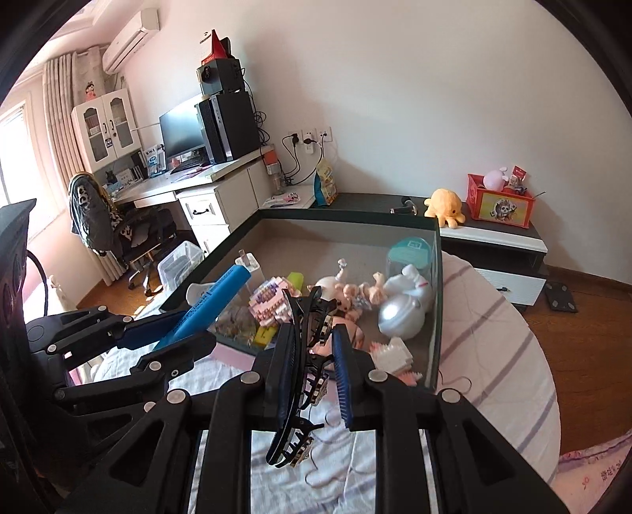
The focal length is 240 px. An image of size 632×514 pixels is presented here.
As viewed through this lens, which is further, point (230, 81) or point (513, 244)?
point (230, 81)

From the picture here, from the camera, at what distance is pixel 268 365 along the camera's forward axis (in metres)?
0.086

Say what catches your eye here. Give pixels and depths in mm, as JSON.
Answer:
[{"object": "teal-lidded jar", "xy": [411, 253], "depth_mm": 263}, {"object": "silver-white toy", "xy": [403, 308], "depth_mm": 196}, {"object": "striped bedspread", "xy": [494, 336], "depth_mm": 191}]

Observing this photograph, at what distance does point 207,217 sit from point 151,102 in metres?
1.452

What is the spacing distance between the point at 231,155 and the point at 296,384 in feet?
4.019

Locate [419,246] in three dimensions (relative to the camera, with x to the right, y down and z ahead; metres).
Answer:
(0.130, -0.029, 0.271)

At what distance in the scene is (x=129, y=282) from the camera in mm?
1643

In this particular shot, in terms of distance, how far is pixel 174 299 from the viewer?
250mm

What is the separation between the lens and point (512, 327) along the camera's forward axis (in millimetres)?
191

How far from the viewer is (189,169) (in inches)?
50.07

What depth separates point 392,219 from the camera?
30.9 centimetres

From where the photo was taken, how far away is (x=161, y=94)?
1274 mm

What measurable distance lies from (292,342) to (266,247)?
30.4 cm

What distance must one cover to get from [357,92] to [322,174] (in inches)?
18.61

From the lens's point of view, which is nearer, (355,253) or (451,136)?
(355,253)

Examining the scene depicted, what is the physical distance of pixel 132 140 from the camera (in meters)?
1.573

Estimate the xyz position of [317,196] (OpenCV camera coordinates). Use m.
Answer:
(0.031, -0.379, 1.208)

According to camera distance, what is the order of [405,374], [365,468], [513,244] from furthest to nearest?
[513,244] > [405,374] > [365,468]
